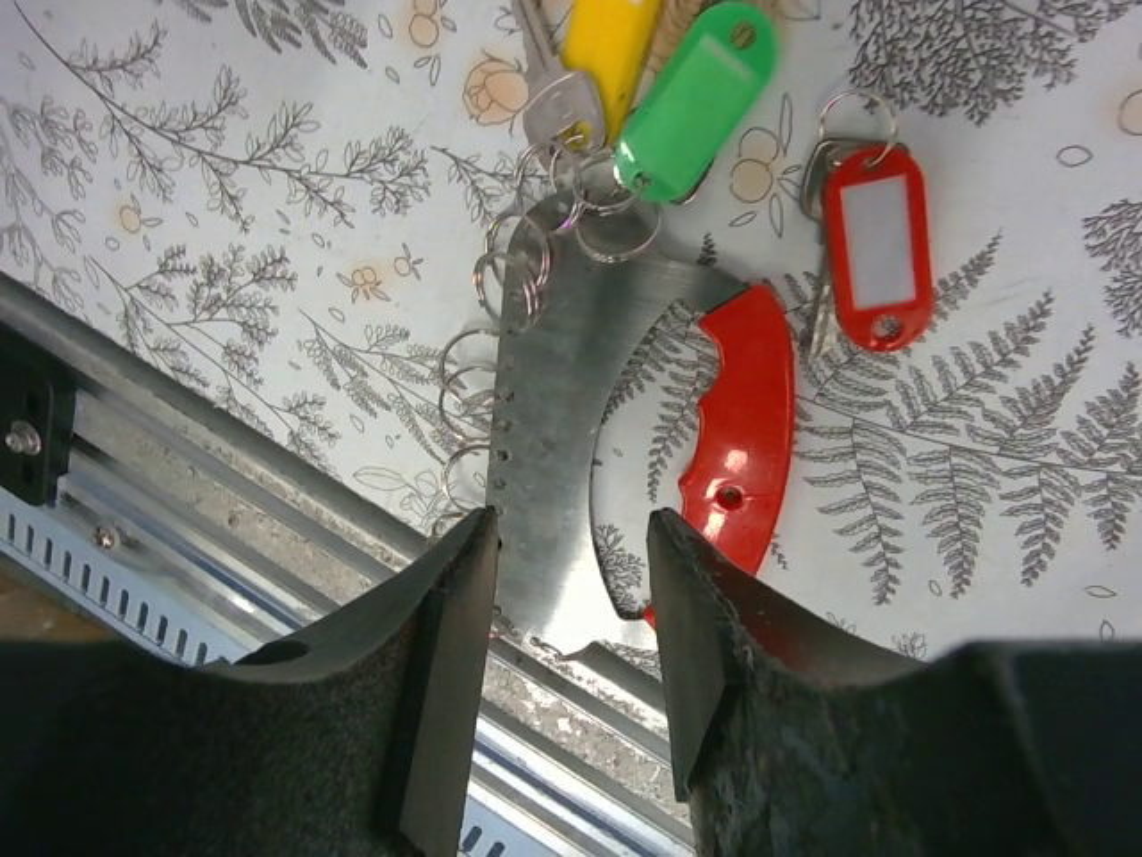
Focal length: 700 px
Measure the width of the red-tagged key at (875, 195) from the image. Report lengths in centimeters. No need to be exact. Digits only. 2
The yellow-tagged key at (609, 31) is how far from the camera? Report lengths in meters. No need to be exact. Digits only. 0.16
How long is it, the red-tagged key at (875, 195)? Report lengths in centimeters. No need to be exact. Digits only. 5
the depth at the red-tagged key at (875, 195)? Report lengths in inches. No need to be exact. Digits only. 6
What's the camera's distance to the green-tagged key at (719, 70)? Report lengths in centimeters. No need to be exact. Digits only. 16
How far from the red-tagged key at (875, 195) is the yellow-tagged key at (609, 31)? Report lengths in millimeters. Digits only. 74
